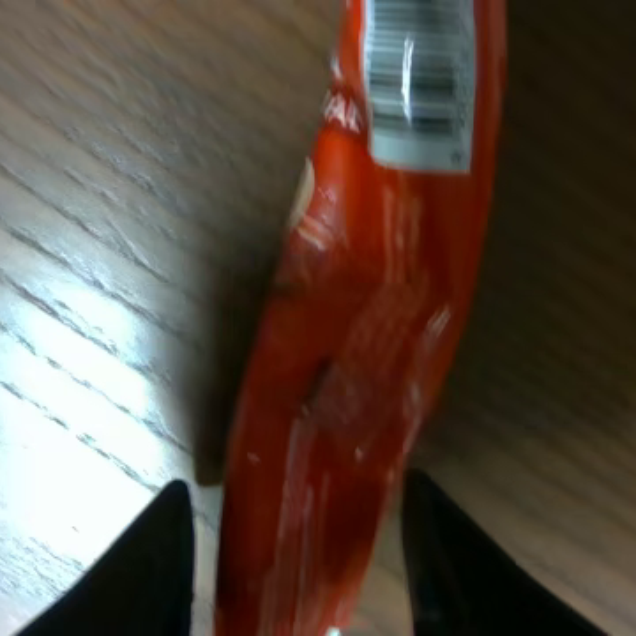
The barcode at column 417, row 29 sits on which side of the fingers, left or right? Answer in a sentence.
To reach the barcode at column 417, row 29, the hand has to go right.
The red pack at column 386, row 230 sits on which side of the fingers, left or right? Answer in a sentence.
To reach the red pack at column 386, row 230, the hand has to go right.
